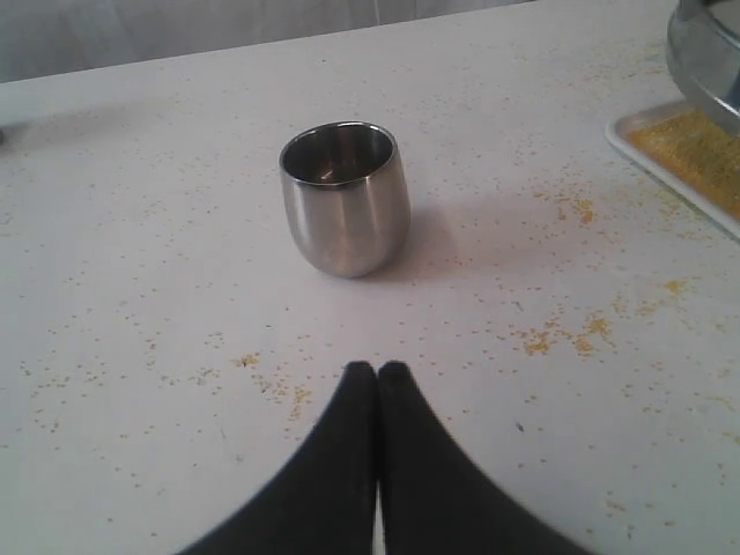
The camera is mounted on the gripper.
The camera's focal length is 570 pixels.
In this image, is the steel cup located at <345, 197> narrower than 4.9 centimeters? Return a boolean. false
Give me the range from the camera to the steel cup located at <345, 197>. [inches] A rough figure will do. It's 12 inches away.
